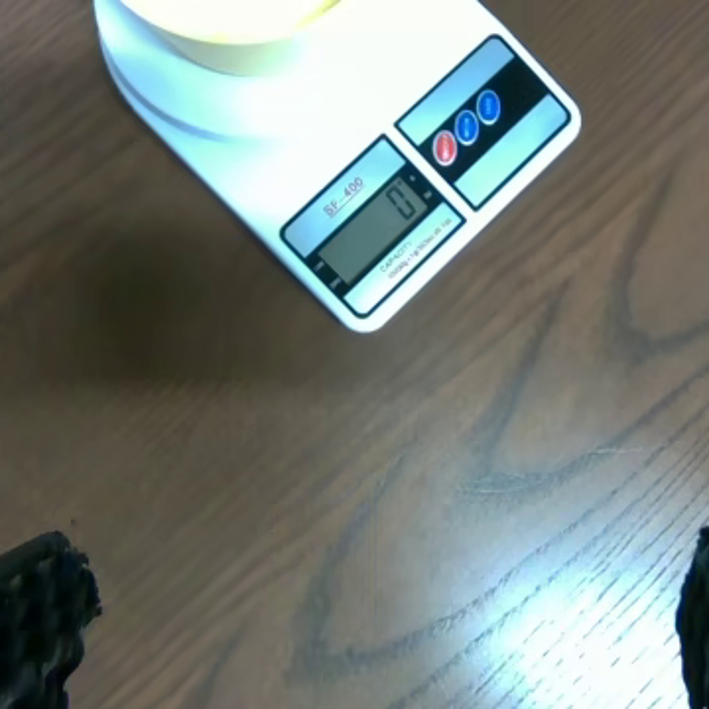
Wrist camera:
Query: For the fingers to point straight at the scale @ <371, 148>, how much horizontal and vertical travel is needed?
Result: 9 mm to the left, 28 mm up
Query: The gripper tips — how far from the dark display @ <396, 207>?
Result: 220 mm
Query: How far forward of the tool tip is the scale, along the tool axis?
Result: 231 mm
